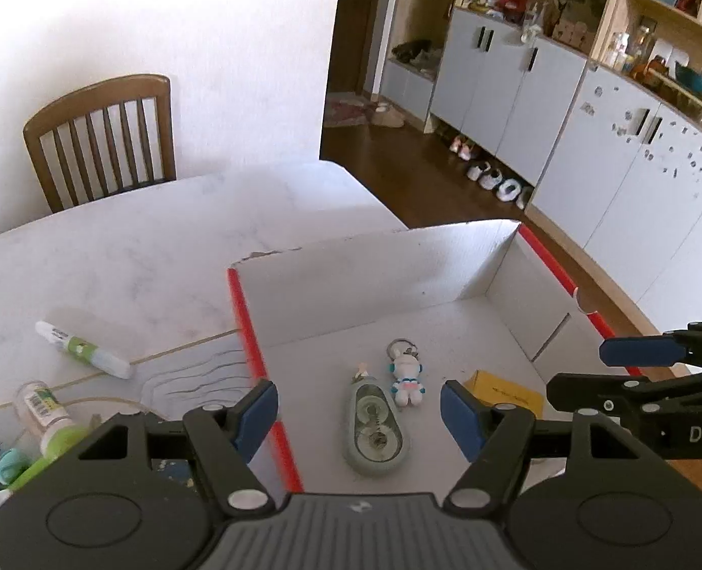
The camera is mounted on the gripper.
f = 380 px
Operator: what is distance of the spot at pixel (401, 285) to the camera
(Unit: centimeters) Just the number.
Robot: 35.6
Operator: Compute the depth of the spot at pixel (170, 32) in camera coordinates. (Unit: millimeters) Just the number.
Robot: 798
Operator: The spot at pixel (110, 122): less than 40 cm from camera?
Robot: no
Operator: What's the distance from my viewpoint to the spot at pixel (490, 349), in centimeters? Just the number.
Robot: 37.4
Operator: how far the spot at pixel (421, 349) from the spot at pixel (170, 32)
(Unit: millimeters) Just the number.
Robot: 1057
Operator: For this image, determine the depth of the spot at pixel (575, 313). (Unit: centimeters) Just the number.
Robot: 29.9
